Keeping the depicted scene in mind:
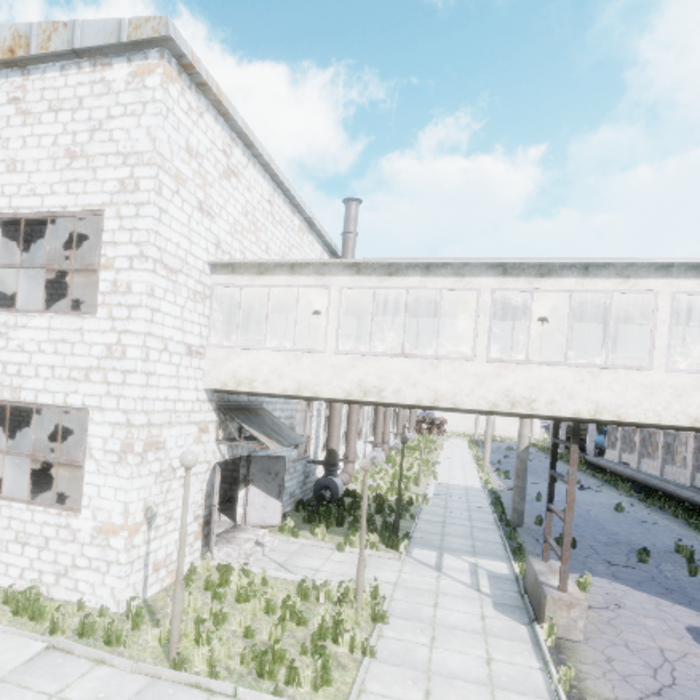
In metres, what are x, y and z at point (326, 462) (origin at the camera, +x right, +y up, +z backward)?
(-1.05, -4.88, -21.42)

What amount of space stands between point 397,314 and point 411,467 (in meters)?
23.6

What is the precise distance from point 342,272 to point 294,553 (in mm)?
7972

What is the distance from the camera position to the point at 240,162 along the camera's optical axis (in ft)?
45.2

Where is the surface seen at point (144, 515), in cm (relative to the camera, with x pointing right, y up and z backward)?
(-420, -339, -980)

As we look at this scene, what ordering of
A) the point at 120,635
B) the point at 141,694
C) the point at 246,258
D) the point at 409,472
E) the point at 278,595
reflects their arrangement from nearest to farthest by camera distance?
the point at 141,694
the point at 120,635
the point at 278,595
the point at 246,258
the point at 409,472

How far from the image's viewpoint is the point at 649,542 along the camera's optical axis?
19931 mm

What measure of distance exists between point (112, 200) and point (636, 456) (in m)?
40.8

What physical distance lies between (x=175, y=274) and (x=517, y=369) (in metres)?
7.37

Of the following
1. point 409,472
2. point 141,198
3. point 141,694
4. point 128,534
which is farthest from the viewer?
point 409,472

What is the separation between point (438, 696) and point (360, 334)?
947 centimetres

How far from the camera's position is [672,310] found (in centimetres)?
1039

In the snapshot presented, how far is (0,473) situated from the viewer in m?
18.0

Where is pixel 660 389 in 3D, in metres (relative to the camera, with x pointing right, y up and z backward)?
(5.81, -0.81, -10.25)

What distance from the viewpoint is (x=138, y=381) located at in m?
9.55

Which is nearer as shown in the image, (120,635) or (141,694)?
(141,694)

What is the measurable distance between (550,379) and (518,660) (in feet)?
17.5

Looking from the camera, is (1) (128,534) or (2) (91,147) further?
(2) (91,147)

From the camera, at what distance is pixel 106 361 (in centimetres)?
974

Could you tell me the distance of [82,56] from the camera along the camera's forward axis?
1053cm

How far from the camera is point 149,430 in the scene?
9918mm

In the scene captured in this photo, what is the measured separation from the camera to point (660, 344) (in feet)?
33.9
